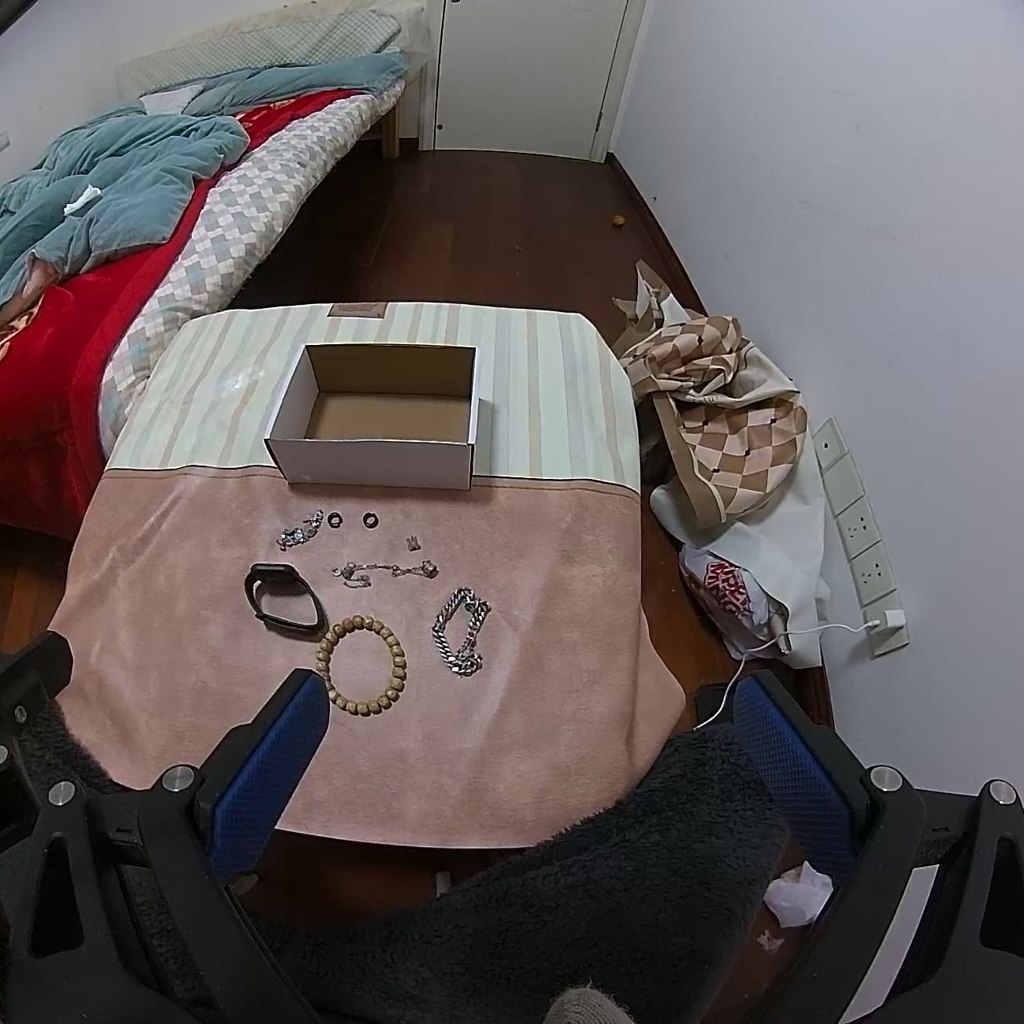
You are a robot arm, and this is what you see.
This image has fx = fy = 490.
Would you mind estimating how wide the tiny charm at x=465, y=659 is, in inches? 1.5 inches
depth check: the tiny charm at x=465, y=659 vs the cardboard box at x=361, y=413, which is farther The cardboard box
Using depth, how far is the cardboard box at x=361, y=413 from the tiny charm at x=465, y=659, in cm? 26.6 centimeters
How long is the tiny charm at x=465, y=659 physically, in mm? 68 millimeters
